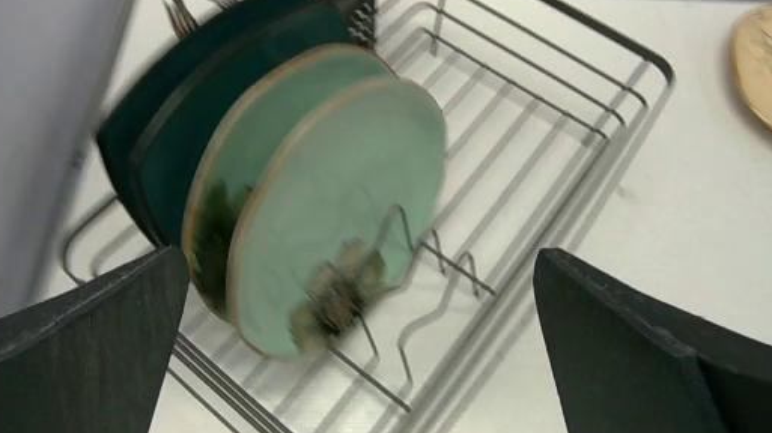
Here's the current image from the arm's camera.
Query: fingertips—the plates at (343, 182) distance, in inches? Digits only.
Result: 8.3
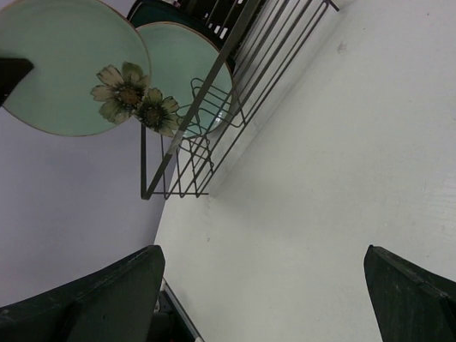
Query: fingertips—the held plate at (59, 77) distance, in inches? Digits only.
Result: 17.4
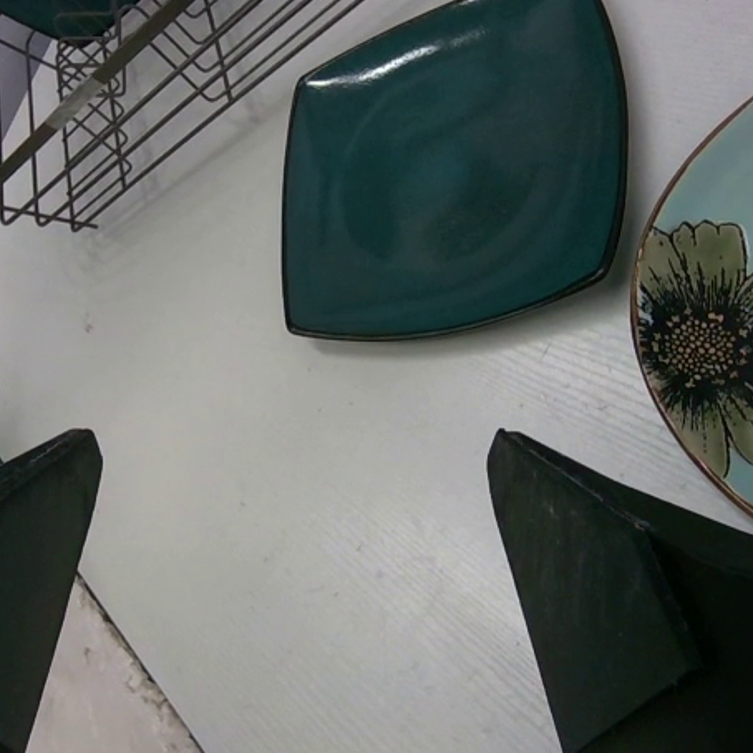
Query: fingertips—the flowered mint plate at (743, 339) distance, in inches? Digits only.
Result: 7.8
